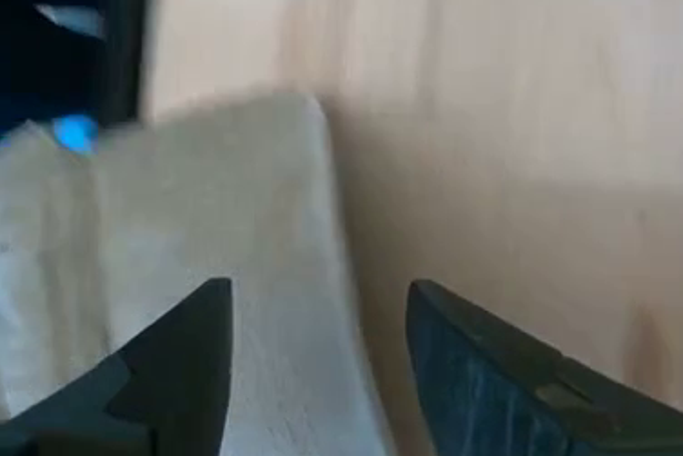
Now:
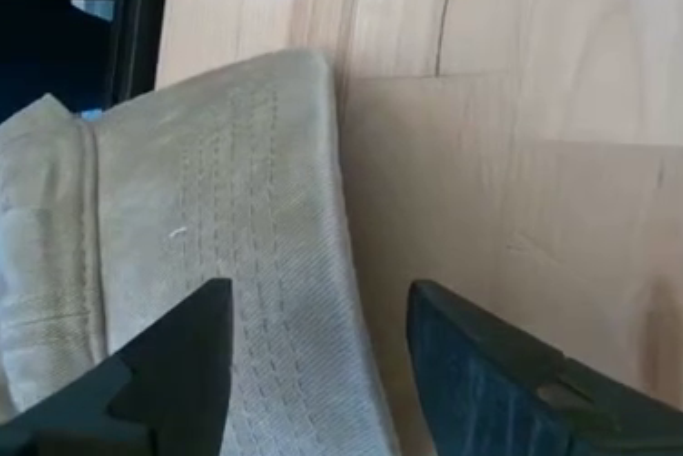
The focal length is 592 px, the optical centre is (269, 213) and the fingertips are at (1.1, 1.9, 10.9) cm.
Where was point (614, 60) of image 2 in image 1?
[594, 109]
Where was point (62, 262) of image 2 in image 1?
[66, 301]
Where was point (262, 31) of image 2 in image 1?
[255, 54]
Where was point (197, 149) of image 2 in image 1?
[198, 194]
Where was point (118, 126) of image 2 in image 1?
[115, 164]
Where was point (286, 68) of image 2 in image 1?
[282, 115]
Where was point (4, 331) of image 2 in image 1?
[4, 367]
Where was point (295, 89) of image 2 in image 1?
[292, 137]
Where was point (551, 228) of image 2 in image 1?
[540, 260]
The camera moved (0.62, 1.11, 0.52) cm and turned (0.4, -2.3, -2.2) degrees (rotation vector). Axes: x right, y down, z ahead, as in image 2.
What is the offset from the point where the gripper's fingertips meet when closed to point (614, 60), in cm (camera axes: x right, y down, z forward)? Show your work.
In image 1: (594, 109)
Lens distortion: small
With the camera's turn undone = (594, 109) rotated by (-0.4, 2.3, 2.2) degrees = (629, 124)
Shift in y = 124 − 60 = 64 px
Pixels from centre = 124 − 213 = -89 px
Depth = (focal length × move down − pixels from centre × move ahead) ÷ shift = (592 × 1.11 − (-89) × 0.52) ÷ 64 = (657.12 − (-46.28)) ÷ 64 = 703.4 ÷ 64 = 11.0 cm
Right of the camera = (x − centre x) × depth ÷ focal length = (614 − 269) × 11.0 ÷ 592 = 6.4 cm
Down from the camera = (y − centre y) × depth ÷ focal length = (60 − 213) × 11.0 ÷ 592 = -2.8 cm
From the fingertips = (right, down, depth) − fingertips = (6.4, -2.8, 11.0) − (1.1, 1.9, 10.9) = (5.3, -4.7, 0.1) cm
Would closing now pinch that exact spot? no
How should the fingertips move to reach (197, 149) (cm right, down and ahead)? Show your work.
In image 1: (198, 194)
Lens distortion: small
With the camera's turn undone = (198, 194) rotated by (-0.4, 2.3, 2.2) degrees = (223, 196)
Shift in y = 196 − 149 = 47 px
Pixels from centre = 196 − 213 = -17 px
Depth = (focal length × move down − pixels from centre × move ahead) ÷ shift = (592 × 1.11 − (-17) × 0.52) ÷ 47 = (657.12 − (-8.84)) ÷ 47 = 665.96 ÷ 47 = 14.2 cm
Right of the camera = (x − centre x) × depth ÷ focal length = (197 − 269) × 14.2 ÷ 592 = -1.7 cm
Down from the camera = (y − centre y) × depth ÷ focal length = (149 − 213) × 14.2 ÷ 592 = -1.5 cm
From the fingertips = (right, down, depth) − fingertips = (-1.7, -1.5, 14.2) − (1.1, 1.9, 10.9) = (-2.8, -3.4, 3.3) cm
Would closing now pinch that exact spot? no
